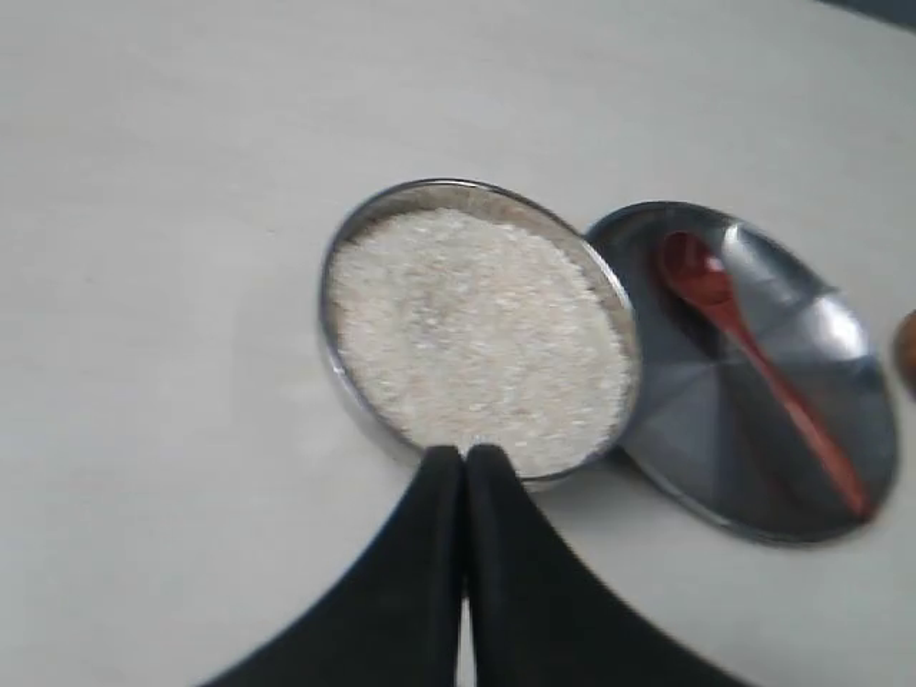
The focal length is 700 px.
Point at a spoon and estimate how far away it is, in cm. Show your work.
Location: (773, 384)
Edges: (665, 237), (855, 472)
Span in the image = √((855 − 665)² + (472 − 237)²) = 302 px
True span ≈ 16.0 cm
Depth = focal length × true span ÷ span in the image = 700 × 16.0 ÷ 302 = 37.1 cm
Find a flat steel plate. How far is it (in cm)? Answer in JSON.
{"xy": [823, 322], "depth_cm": 42.1}
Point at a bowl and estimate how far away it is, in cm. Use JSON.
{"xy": [327, 307], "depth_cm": 26.2}
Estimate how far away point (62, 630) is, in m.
0.239
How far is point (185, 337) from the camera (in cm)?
30.4
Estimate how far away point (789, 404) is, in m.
0.387
